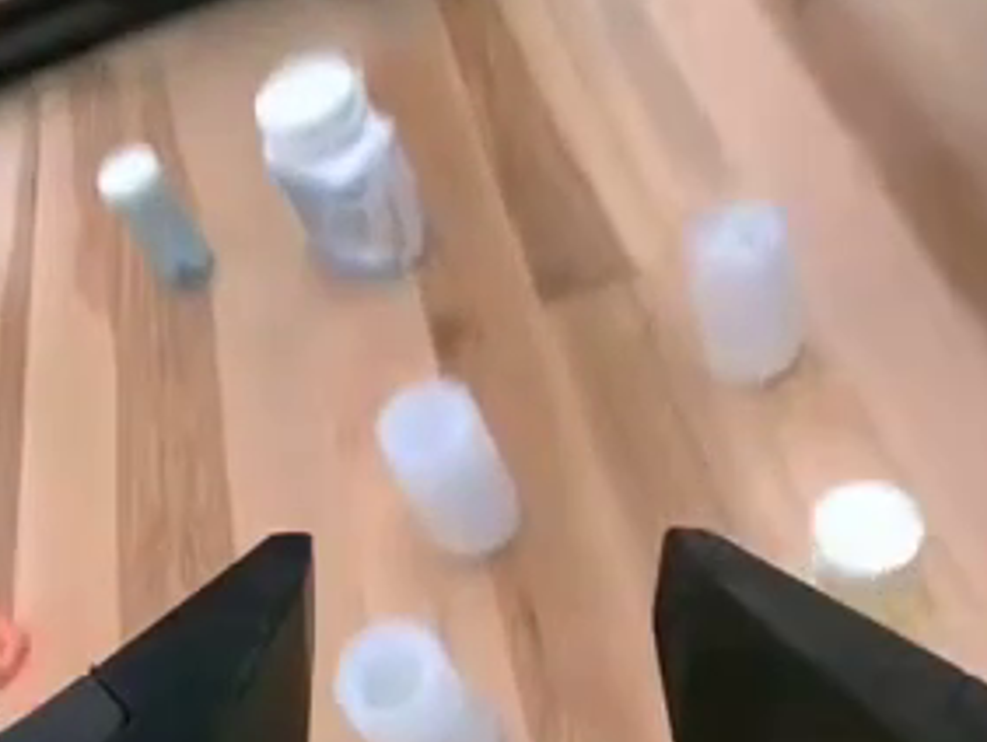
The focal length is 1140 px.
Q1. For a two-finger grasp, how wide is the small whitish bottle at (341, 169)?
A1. Looks like 4.6 centimetres.

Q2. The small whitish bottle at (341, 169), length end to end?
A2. 9.4 centimetres, roughly.

